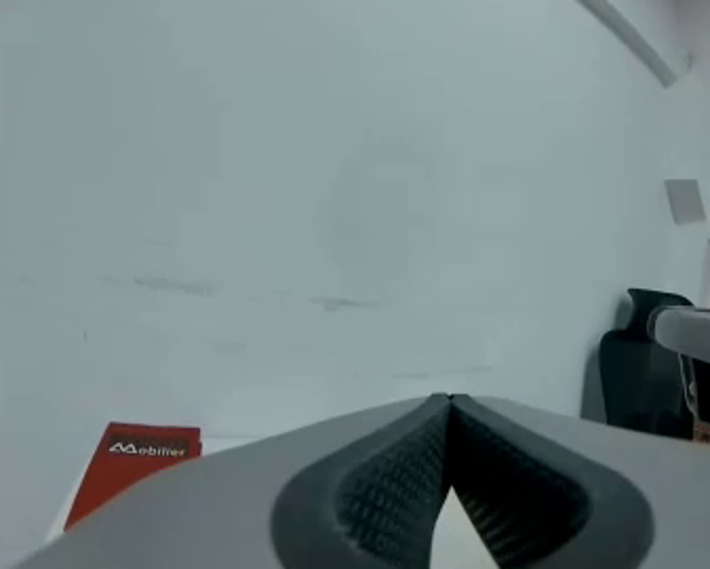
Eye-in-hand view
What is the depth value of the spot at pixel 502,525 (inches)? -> About 3.1 in.
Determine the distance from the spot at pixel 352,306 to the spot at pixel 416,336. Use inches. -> Close to 6.0 in.
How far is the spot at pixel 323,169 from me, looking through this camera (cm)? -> Around 55.9 cm.
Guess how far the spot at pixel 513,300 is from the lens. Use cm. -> Depth: 71.6 cm.
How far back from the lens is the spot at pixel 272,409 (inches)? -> Close to 23.9 in.
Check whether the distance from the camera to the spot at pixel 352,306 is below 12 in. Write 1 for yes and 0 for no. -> 0
